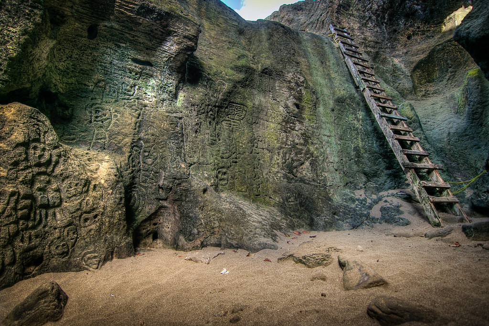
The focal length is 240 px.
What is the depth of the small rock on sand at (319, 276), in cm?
204.3
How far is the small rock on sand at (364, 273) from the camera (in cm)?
176.7
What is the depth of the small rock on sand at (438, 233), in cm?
275.8
